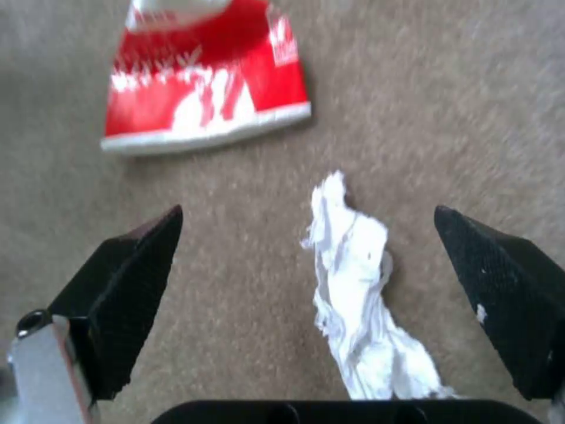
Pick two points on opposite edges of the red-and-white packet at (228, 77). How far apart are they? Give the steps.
Real size ≈ 16.1 cm
Edges: (111, 77), (302, 77)
Apparent size = 302 − 111 = 191 px
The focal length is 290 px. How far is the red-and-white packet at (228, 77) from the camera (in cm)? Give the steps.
Depth = focal length × real size ÷ apparent size = 290 × 16.1 ÷ 191 = 24.4 cm
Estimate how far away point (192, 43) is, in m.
0.23
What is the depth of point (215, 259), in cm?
21.5
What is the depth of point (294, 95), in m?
0.23
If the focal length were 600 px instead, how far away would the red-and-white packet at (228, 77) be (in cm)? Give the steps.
Depth = focal length × real size ÷ apparent size = 600 × 16.1 ÷ 191 = 50.6 cm
